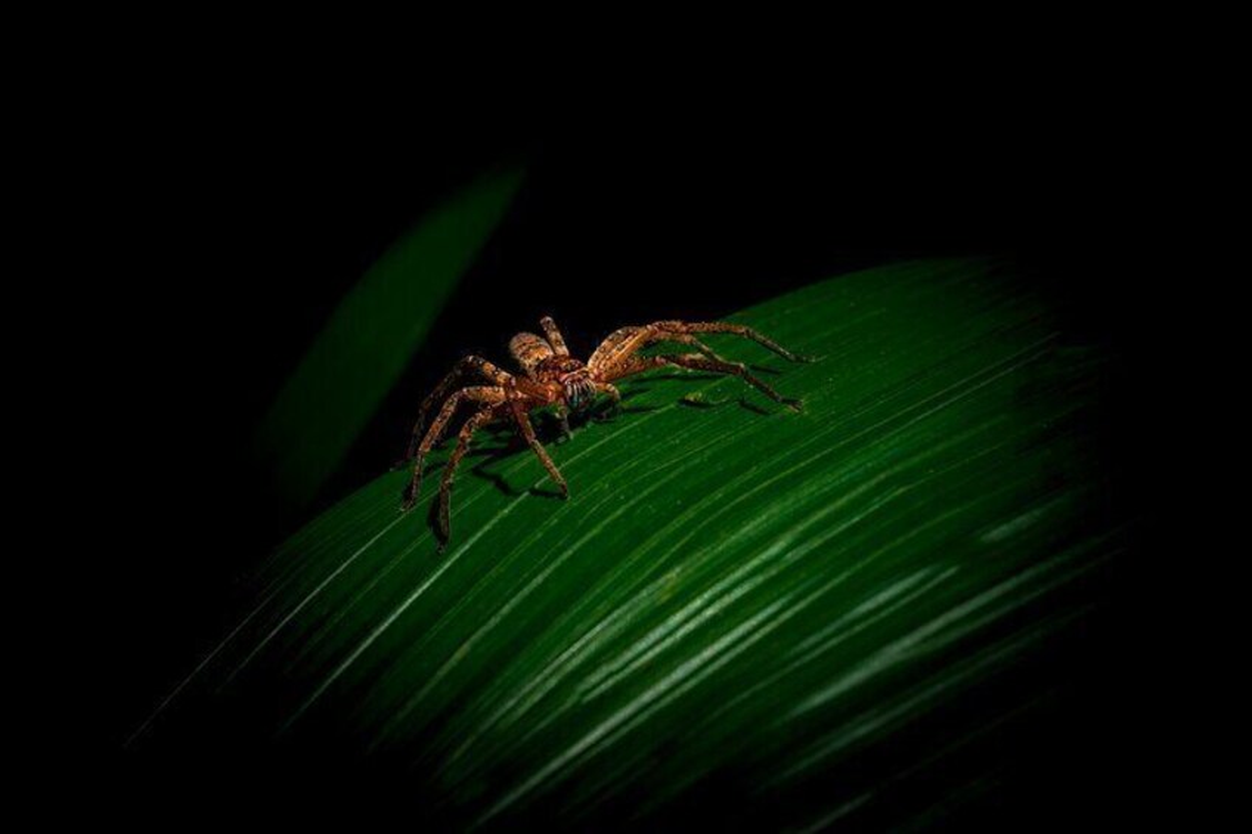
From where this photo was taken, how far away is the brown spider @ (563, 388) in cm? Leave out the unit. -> 16.9
